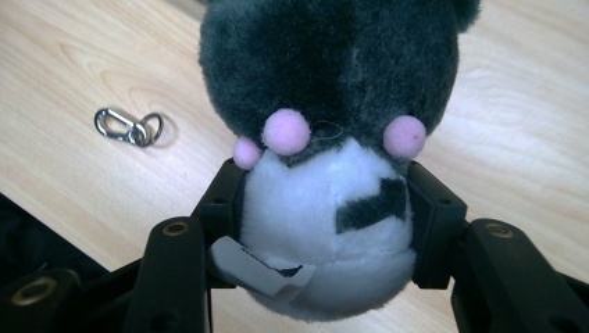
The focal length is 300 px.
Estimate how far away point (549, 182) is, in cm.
21.4
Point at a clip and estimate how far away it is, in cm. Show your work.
Pixel: (138, 136)
Edges: (95, 124), (162, 131)
Size in the image = √((162 − 95)² + (131 − 124)²) = 67 px
Actual size ≈ 5.8 cm
Distance = focal length × actual size ÷ size in the image = 300 × 5.8 ÷ 67 = 26.0 cm
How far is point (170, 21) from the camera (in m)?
0.25
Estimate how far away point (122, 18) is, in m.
0.25
